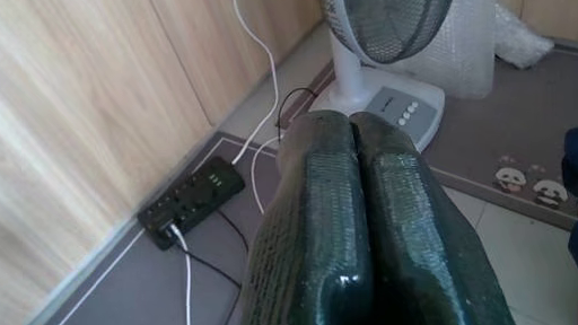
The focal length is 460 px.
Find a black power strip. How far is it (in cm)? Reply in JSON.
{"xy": [193, 198], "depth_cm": 85.8}
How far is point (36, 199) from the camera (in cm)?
70.6
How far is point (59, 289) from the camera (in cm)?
78.6
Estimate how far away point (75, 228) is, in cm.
78.1
